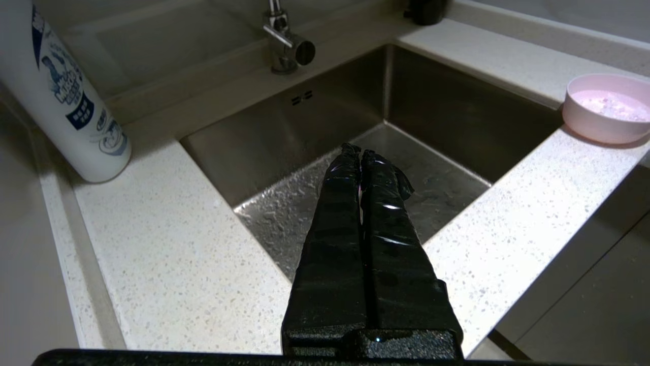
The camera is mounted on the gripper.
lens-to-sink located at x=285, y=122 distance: 64.1 centimeters.
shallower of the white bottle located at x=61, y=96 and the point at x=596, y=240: The white bottle located at x=61, y=96.
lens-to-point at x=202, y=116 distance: 55.0 centimeters.
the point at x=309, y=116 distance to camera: 67.0 centimeters.
